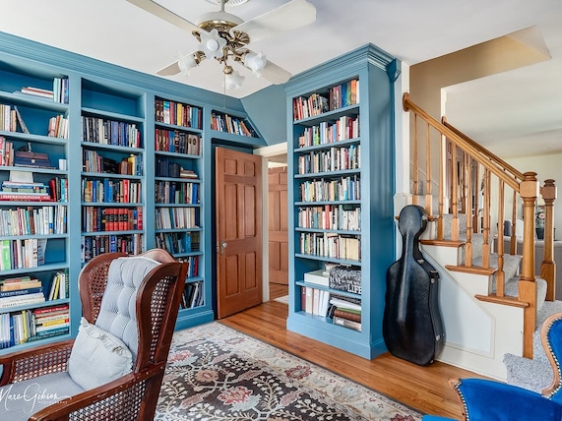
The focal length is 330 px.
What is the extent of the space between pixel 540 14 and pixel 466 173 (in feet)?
3.86

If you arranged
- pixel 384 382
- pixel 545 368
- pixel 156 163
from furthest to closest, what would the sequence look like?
pixel 156 163 > pixel 384 382 > pixel 545 368

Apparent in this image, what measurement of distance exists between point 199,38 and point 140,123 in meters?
1.89

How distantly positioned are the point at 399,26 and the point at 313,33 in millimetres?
619

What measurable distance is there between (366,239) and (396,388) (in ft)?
3.67

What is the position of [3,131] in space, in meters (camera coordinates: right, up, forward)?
(-2.16, 0.62, 2.64)

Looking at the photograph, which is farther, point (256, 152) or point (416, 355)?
point (256, 152)

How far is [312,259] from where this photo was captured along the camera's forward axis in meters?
3.49

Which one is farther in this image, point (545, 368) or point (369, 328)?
point (369, 328)

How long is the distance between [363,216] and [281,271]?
9.97ft

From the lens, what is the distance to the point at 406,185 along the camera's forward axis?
297 centimetres

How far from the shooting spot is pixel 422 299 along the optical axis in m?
2.58

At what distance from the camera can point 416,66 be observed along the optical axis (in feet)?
12.3

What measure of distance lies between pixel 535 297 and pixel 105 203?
3.55 meters

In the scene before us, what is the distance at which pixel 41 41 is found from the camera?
2667 mm

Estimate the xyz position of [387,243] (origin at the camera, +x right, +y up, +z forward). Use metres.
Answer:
(0.96, -0.30, 2.98)

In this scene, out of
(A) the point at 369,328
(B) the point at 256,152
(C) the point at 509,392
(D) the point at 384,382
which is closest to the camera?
(C) the point at 509,392

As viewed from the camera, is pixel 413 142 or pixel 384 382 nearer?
pixel 384 382

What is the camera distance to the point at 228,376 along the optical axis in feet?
8.19

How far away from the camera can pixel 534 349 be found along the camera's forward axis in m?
2.19

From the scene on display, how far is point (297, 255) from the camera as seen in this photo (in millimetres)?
3480

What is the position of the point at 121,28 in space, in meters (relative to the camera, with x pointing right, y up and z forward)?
(-1.16, 1.33, 2.46)

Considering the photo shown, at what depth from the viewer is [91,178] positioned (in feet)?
10.5
